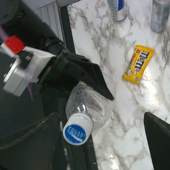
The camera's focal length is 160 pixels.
How much left-right adjustment before the fingers are lined up with the blue-and-white cap at x=77, y=131?
2.7 cm left
Measured only along the gripper's pointing direction, how far away from the fingertips is the yellow candy packet at x=137, y=65?
31.0 cm
Checking alignment with the yellow candy packet at x=137, y=65: does the arm go left or right?
Right
